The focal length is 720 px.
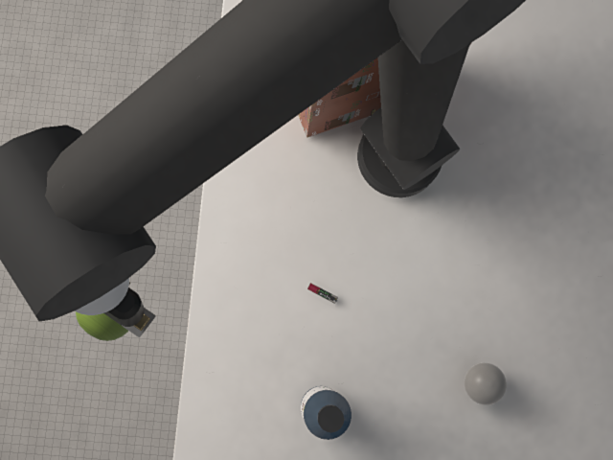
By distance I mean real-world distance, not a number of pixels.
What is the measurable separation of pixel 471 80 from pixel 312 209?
0.312m

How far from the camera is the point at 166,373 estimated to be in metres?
1.832

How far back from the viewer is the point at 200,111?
40.4cm

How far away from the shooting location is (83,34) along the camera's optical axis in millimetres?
1974

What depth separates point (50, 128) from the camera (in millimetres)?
476

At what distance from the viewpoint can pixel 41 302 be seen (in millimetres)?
455

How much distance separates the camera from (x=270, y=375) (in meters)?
0.997

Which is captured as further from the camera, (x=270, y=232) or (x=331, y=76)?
(x=270, y=232)

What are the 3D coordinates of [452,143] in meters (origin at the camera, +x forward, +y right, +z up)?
(0.935, 0.190, 0.113)

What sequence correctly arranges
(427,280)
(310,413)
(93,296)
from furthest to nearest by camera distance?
1. (427,280)
2. (310,413)
3. (93,296)

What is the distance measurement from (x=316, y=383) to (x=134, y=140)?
0.644 meters

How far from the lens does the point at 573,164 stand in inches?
41.99

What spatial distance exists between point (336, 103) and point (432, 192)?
0.208m

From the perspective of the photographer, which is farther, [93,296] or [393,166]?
[393,166]

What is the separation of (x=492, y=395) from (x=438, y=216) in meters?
0.262

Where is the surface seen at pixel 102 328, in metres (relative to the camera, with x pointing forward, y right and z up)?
(0.701, -0.199, -0.096)

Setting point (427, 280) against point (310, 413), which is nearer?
point (310, 413)

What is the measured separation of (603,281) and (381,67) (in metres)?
0.630

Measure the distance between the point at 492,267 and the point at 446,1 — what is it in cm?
74.7

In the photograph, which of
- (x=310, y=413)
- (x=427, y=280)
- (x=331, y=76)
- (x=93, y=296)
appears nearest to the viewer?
(x=331, y=76)

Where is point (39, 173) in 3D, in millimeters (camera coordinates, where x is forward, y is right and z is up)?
(458, -170, 36)

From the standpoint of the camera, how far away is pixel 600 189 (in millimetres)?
1062

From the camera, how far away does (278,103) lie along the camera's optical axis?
1.313 feet
